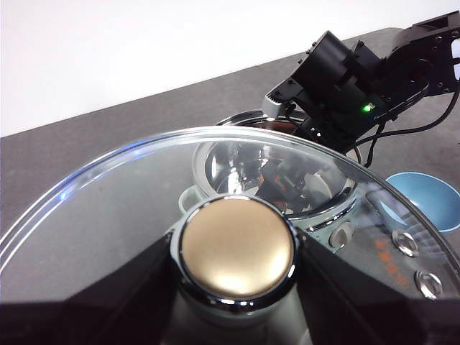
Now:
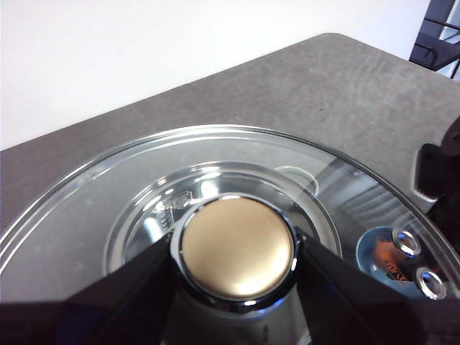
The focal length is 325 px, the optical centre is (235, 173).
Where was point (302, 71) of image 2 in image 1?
hidden
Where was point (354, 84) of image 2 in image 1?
hidden
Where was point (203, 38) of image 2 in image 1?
[274, 26]
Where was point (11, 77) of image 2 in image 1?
[124, 48]
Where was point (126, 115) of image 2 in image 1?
[203, 87]
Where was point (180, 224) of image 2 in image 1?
moved
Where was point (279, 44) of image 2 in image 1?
[342, 36]
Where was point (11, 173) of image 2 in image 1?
[117, 123]
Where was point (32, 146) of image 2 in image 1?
[132, 106]
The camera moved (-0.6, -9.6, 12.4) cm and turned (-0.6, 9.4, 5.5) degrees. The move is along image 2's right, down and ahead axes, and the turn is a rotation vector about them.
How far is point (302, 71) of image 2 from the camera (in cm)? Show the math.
In image 1: hidden, so can't triangulate
Depth: about 86.4 cm
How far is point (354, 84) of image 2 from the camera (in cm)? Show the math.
In image 1: hidden, so can't triangulate
Depth: about 81.1 cm
